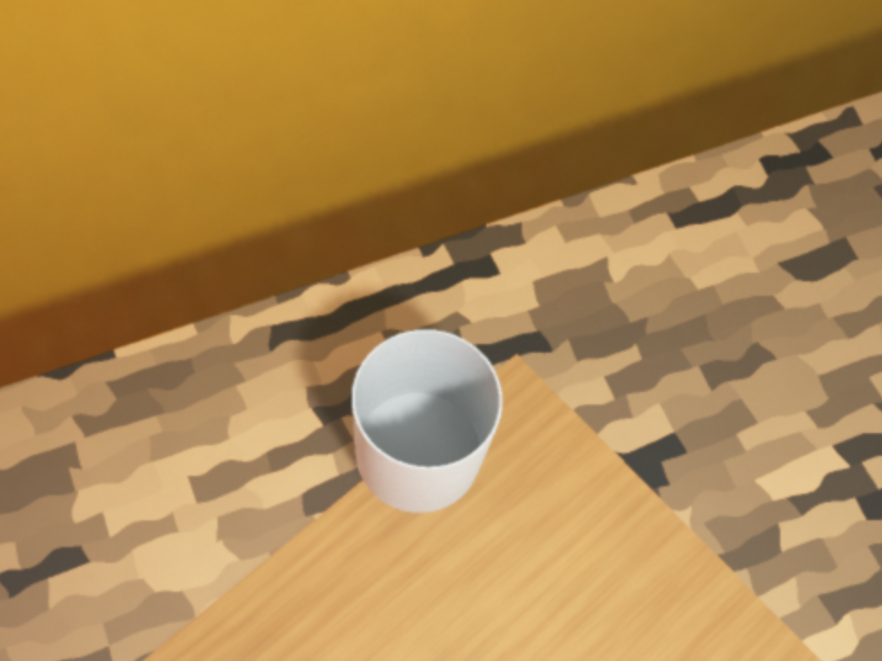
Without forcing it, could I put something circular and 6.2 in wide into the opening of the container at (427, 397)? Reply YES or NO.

NO

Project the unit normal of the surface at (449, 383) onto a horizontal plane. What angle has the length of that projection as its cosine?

~1°

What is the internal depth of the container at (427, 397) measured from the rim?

~3.5 in

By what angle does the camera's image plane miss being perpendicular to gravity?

~26°

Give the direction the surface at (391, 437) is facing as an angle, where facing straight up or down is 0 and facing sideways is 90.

~0°

